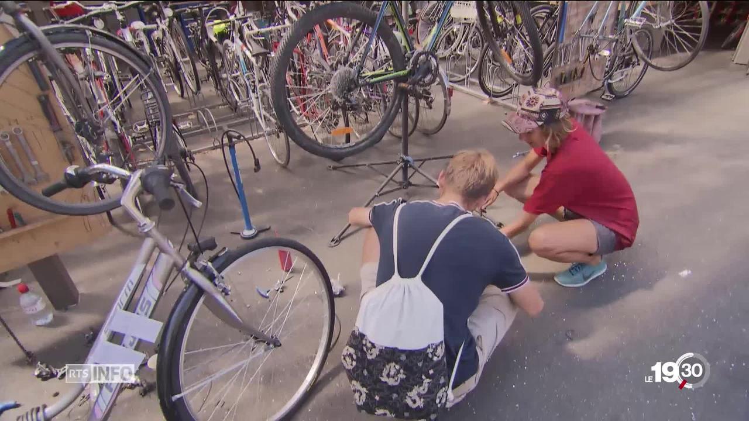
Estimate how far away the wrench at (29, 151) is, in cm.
164.6
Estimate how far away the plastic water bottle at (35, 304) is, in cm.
197.0
